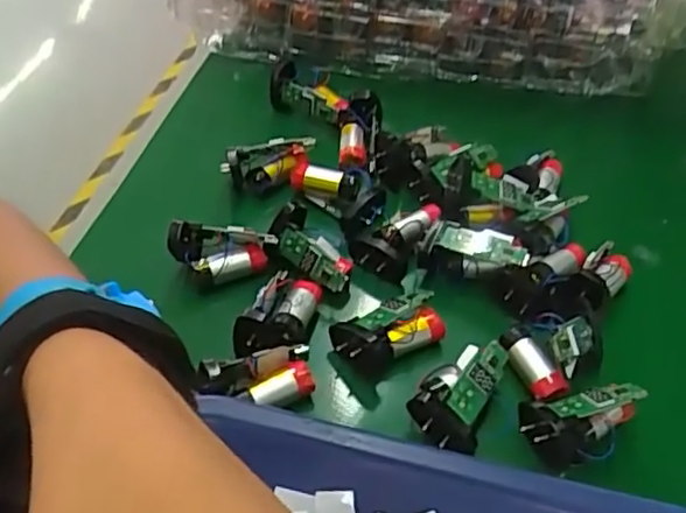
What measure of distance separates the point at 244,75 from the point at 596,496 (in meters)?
0.364

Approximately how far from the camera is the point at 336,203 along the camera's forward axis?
401 mm

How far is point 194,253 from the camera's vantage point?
35.0cm

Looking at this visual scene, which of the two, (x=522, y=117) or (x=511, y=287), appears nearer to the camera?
(x=511, y=287)

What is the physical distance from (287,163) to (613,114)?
262 millimetres

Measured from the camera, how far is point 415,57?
0.477 m

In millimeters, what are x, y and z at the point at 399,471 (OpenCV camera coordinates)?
(21, 81, 268)

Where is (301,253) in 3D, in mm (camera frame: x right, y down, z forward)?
(-21, -1, 357)

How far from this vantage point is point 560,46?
17.95 inches

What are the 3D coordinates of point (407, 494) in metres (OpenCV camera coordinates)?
(0.024, 0.090, 0.268)

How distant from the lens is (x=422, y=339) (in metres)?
0.332

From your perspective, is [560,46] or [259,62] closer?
[560,46]

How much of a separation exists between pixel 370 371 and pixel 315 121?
18.5cm

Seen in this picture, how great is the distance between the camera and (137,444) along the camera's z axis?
0.151 m

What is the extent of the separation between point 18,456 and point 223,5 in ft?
1.202

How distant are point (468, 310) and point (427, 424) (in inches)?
3.35

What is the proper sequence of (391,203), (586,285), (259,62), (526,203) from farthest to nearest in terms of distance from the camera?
(259,62), (391,203), (526,203), (586,285)

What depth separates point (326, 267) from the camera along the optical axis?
1.135 feet

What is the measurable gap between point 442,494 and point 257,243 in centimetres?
15.5

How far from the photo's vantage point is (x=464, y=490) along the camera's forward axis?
26.6 cm

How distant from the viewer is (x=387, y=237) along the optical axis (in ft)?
1.196

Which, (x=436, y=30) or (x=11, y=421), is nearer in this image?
(x=11, y=421)

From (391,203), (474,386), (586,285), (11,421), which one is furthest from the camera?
(391,203)
